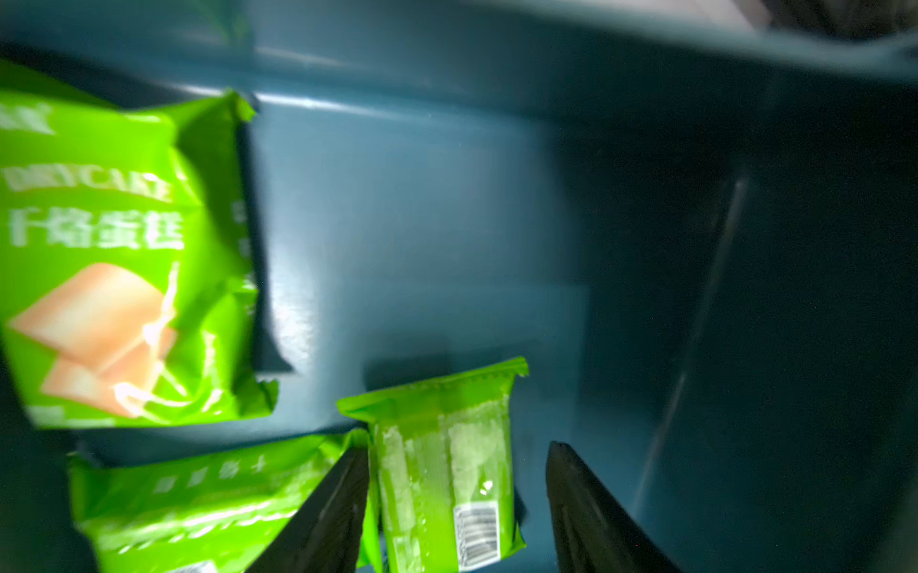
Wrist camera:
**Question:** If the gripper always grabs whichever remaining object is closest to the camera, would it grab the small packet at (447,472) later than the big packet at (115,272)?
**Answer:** Yes.

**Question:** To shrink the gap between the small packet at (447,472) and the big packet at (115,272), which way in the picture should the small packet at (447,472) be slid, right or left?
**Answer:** Left.

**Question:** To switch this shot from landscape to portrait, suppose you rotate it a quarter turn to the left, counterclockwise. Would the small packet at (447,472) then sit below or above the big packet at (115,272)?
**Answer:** Above.

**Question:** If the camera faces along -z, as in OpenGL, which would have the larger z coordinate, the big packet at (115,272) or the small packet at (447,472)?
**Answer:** The big packet.

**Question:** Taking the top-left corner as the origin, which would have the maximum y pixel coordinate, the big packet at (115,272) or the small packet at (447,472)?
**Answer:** The small packet.

